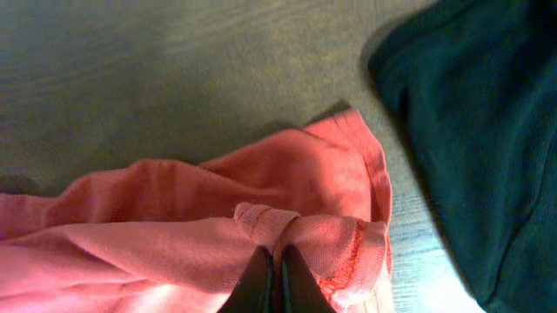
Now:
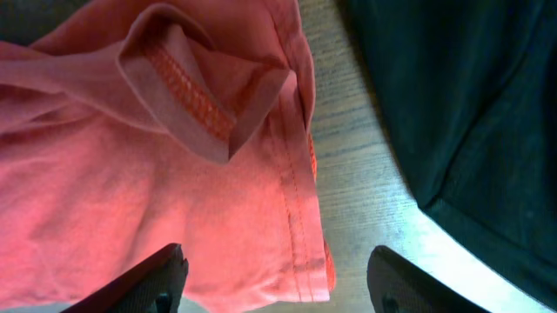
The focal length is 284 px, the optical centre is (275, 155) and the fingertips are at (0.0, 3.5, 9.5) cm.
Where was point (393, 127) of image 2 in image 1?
[452, 237]
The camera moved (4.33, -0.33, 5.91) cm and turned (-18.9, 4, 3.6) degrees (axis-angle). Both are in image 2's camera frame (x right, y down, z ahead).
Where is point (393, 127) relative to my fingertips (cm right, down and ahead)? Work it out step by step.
Match in image 1: (452, 237)
Lens distortion: small, but the point shifts too little to triangulate reliably
Depth by eye ≈ 12.1 cm
Right of the camera = (x - centre x) * depth / focal length = (393 - 275) * 12.1 / 284 = 5.0 cm
Down from the camera = (y - centre y) * depth / focal length = (127 - 155) * 12.1 / 284 = -1.2 cm
From the fingertips = (right, down, depth) - fingertips = (5.0, -1.2, 12.1) - (0.0, 3.5, 9.5) = (5.0, -4.7, 2.6) cm
Between the fingers? no
